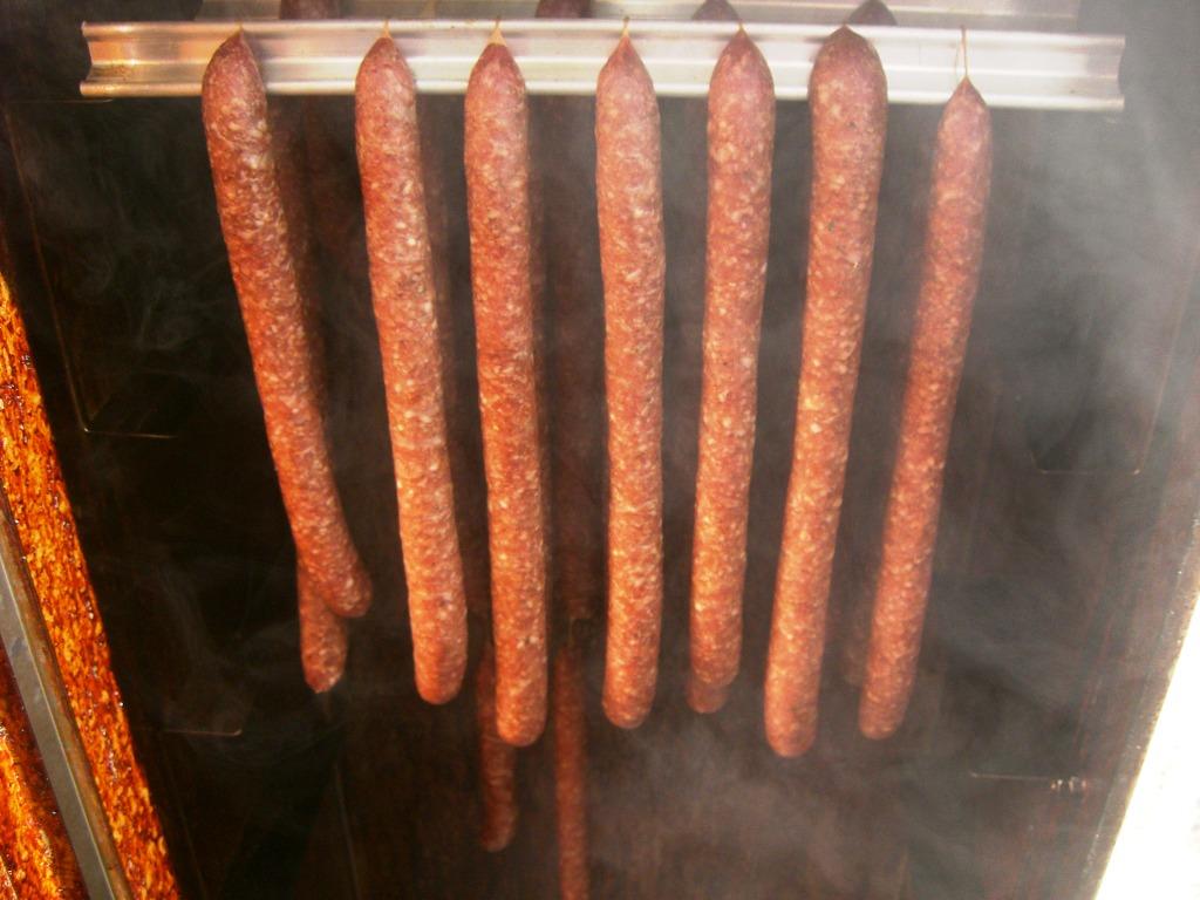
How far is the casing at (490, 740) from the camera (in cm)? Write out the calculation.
Opposite edges: (490, 645), (499, 851)
Actual size ≈ 18.2 cm
Apparent size = sqrt((499 - 490)^2 + (851 - 645)^2) = 206 px
Focal length ≈ 1320 px
Depth = focal length * actual size / apparent size = 1320 * 18.2 / 206 = 116.6 cm
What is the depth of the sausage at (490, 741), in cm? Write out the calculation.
Opposite edges: (489, 644), (499, 851)
Actual size ≈ 18.3 cm
Apparent size = sqrt((499 - 489)^2 + (851 - 644)^2) = 207 px
Depth = focal length * actual size / apparent size = 1320 * 18.3 / 207 = 116.7 cm
